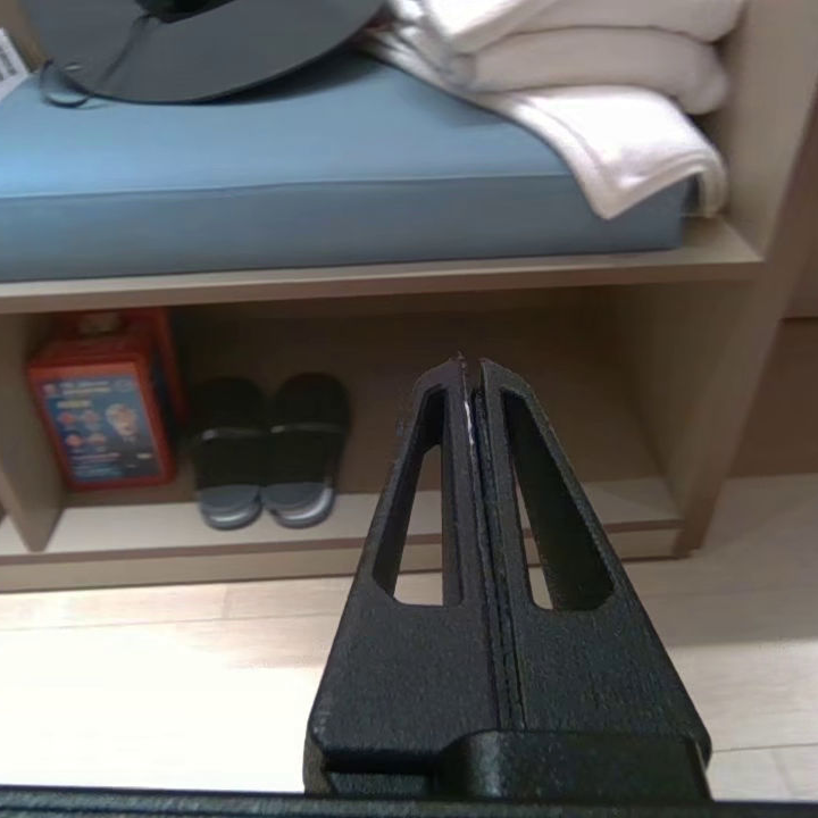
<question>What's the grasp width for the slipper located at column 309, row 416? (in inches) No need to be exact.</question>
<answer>4</answer>
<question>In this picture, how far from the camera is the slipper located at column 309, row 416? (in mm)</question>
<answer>1024</answer>
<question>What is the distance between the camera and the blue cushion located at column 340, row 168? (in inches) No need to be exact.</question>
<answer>26</answer>
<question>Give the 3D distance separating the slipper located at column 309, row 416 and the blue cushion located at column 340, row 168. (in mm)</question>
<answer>429</answer>
